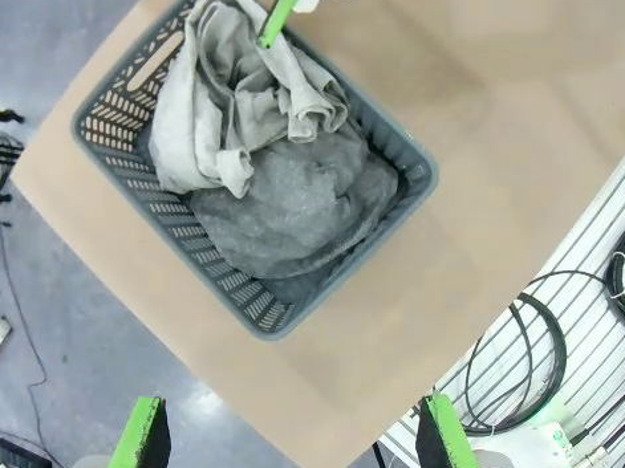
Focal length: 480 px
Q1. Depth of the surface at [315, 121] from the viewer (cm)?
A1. 44 cm

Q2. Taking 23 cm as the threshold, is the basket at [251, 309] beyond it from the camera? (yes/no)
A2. yes

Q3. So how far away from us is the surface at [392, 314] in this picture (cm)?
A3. 54 cm

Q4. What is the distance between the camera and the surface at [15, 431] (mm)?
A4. 1530 mm

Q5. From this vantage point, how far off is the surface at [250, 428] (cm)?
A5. 145 cm

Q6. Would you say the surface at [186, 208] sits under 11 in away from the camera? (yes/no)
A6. no

